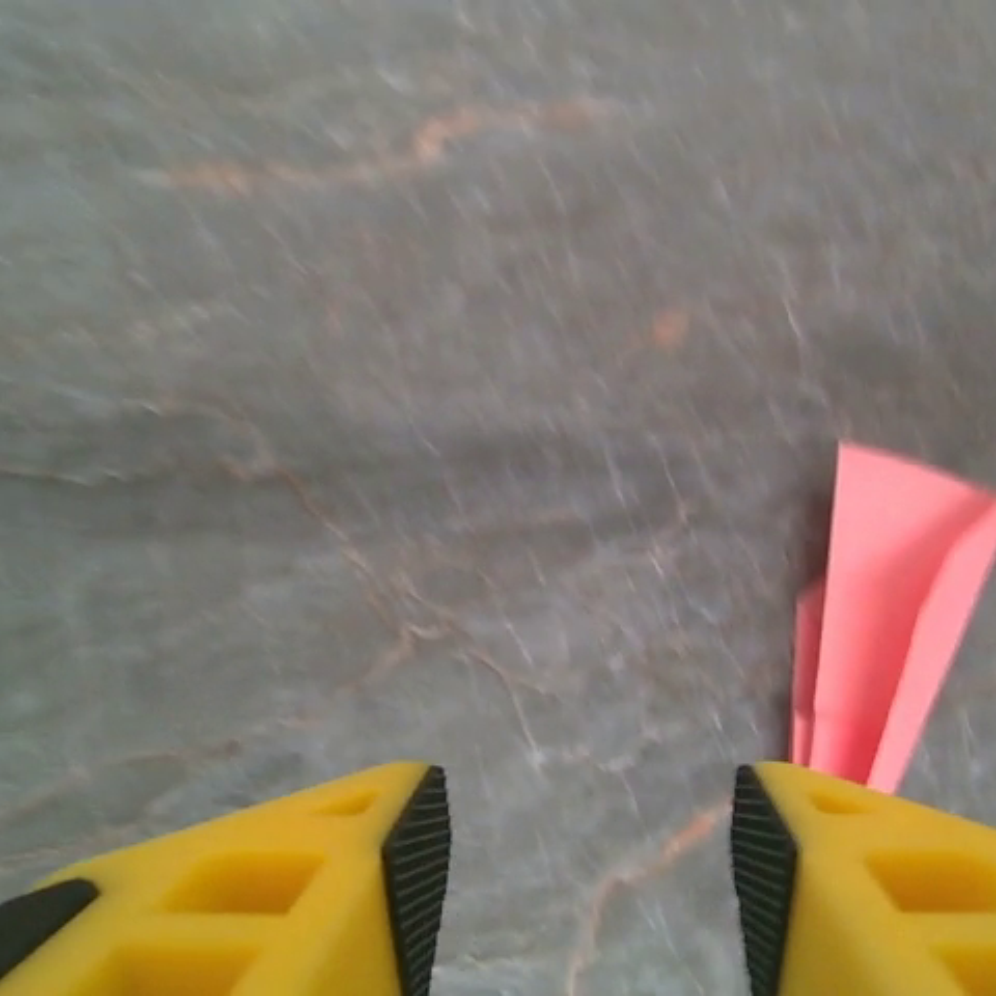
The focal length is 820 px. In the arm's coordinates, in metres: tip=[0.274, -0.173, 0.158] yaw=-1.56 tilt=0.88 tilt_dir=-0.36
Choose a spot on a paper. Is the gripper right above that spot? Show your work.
Paper: pixel (914, 534)
Spot straight below the gripper: (377, 802)
Error right in the picture ≈ 0.195 m
Error up in the picture ≈ 0.097 m
Picture right, in the arm's axes = (cos(yaw), sin(yaw)) = (cos(-1.56), sin(-1.56)) = (0.011, -1.000)
Picture up, in the arm's axes = (-sin(yaw), cos(yaw)) = (1.000, 0.011)
Move = error right * picture right + error up * picture up = 0.195 * (0.011, -1.000) + 0.097 * (1.000, 0.011) = (0.099, -0.194) m
New position = tip + move = (0.274, -0.173) + (0.099, -0.194) = (0.373, -0.367) m
Distance to move = sqrt(0.099^2 + (-0.194)^2) = 0.218 m
Lined up (within 0.02 m)? 0.218 >= 0.02, so no
